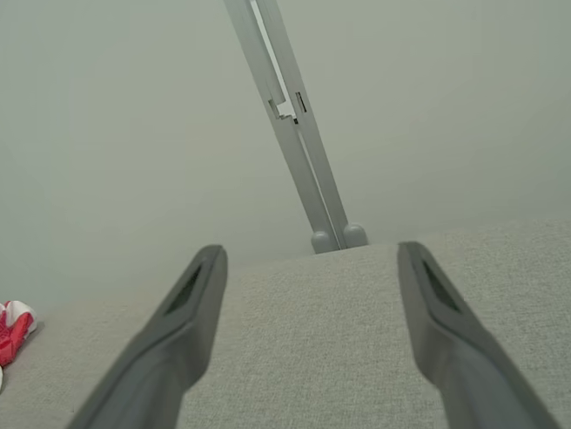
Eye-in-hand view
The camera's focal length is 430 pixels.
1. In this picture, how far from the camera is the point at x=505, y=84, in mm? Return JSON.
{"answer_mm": 642}
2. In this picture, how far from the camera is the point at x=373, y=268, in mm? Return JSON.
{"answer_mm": 422}
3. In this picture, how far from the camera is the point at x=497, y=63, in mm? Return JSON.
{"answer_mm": 633}
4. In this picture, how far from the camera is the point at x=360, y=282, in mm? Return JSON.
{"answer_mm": 405}
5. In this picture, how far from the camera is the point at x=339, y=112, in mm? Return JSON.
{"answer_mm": 728}
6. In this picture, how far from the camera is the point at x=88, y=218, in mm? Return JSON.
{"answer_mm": 971}
